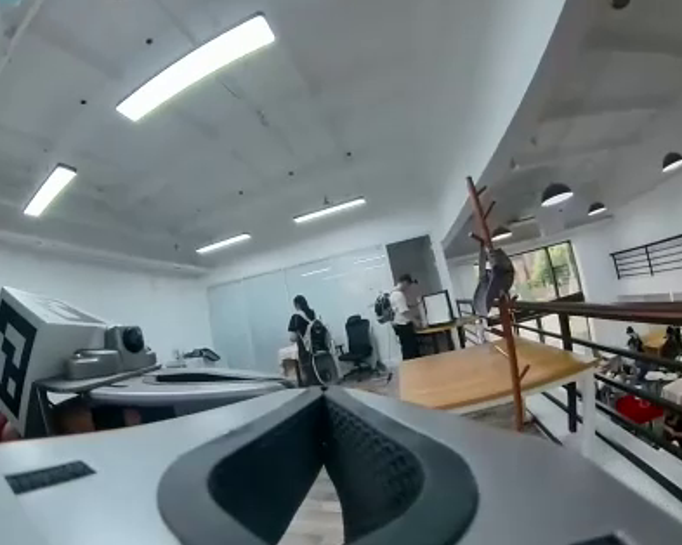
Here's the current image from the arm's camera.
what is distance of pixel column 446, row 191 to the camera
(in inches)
130.8in
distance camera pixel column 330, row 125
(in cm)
320.9cm
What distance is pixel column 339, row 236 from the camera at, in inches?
199.1in
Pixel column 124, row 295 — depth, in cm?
381.9cm
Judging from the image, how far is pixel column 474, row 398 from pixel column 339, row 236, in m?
4.263m
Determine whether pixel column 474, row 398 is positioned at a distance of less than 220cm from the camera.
Yes
